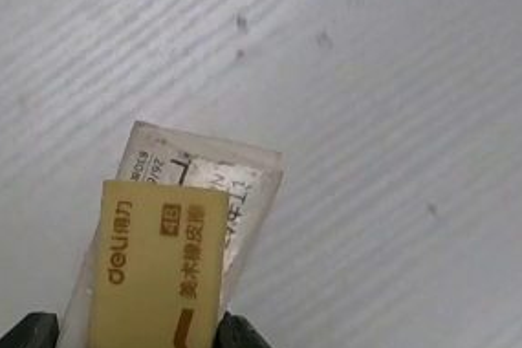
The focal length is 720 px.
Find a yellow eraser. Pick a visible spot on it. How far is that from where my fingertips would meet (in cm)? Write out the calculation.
Where the fingertips would meet: at (136, 328), depth ≈ 14.9 cm
Yellow eraser: at (162, 231), depth ≈ 12.4 cm
Ahead = object depth − fingertip depth = 12.4 − 14.9 = -2.5 cm
Right of the fingertips ≈ 0.5 cm
Down from the fingertips ≈ -1.9 cm
Total distance = √(ahead² + right² + down²) = √((-2.5)² + 0.5² + (-1.9)²) = 3.2 cm
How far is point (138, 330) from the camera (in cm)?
12.6
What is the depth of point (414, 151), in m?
0.16
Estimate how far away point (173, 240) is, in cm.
12.4
